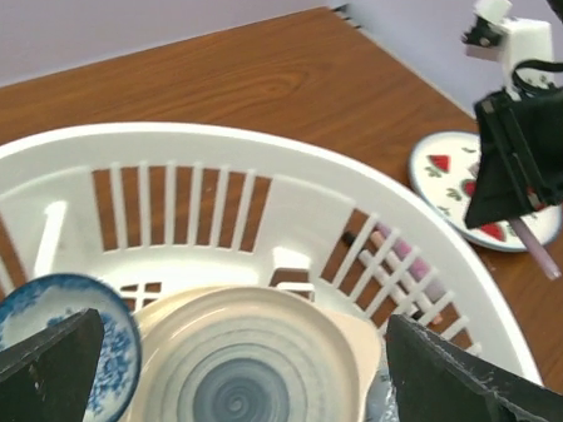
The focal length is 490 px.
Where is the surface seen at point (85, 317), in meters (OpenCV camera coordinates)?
(-0.055, 0.030, 0.133)

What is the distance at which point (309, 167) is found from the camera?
40.0 cm

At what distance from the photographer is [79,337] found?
12.7 cm

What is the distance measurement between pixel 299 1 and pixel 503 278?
575 mm

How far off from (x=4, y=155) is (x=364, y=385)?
0.288 meters

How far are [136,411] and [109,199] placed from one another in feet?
0.646

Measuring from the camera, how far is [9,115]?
0.570 m

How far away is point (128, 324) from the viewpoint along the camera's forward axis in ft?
1.125

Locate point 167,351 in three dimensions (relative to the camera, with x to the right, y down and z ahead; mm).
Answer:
(-91, 112, 380)

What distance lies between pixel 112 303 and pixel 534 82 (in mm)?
356

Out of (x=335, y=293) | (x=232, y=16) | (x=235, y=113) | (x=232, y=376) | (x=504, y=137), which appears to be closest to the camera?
(x=232, y=376)

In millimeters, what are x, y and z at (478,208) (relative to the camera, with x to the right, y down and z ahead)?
(175, -2, 440)

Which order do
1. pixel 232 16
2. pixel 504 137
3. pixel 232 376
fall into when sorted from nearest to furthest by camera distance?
pixel 232 376 → pixel 504 137 → pixel 232 16

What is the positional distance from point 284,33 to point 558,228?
1.657ft

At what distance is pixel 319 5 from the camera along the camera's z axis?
90.6cm

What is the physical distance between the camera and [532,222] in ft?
2.062

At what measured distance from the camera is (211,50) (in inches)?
29.16

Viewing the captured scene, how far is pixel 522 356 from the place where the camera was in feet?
1.009

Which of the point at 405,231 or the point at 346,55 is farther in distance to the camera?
the point at 346,55

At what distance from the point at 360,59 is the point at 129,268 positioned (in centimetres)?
53.9

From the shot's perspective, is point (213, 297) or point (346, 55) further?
point (346, 55)

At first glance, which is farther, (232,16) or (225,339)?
(232,16)

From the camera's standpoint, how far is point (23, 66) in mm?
608
